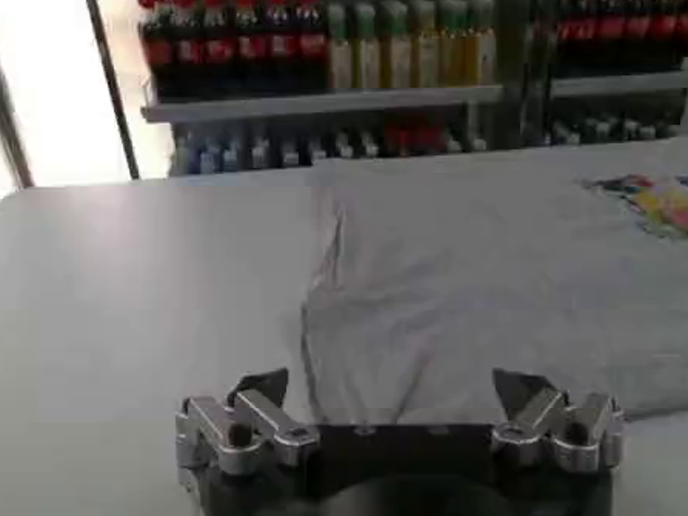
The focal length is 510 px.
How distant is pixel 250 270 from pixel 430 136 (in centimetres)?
106.5

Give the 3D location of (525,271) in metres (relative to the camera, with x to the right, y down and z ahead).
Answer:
(0.126, 0.010, 0.348)

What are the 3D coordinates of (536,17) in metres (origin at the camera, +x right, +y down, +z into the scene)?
(0.431, -0.538, 1.112)

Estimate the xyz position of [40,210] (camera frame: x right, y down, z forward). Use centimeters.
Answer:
(-28.9, -4.6, 49.2)

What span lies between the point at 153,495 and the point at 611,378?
0.721 ft

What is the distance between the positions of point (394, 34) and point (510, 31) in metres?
0.279

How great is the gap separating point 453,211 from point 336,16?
3.057 ft

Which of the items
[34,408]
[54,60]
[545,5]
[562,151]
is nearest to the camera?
[34,408]

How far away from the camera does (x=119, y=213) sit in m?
0.476

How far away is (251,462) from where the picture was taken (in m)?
0.125

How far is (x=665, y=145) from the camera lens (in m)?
0.570

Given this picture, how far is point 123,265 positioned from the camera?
384 millimetres

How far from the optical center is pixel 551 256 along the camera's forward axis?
1.191 feet

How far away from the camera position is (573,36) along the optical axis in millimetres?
1244

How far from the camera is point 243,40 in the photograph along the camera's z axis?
3.904ft

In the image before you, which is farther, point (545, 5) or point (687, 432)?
point (545, 5)

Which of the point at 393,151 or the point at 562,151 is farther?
the point at 393,151

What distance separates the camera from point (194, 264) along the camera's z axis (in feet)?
1.249

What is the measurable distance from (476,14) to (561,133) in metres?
0.417

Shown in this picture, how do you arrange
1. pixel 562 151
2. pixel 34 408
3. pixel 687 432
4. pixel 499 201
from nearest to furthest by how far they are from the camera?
1. pixel 687 432
2. pixel 34 408
3. pixel 499 201
4. pixel 562 151

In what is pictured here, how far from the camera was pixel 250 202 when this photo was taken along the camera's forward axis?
18.99 inches

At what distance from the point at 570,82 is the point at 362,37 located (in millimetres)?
534

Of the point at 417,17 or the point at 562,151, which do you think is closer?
the point at 562,151
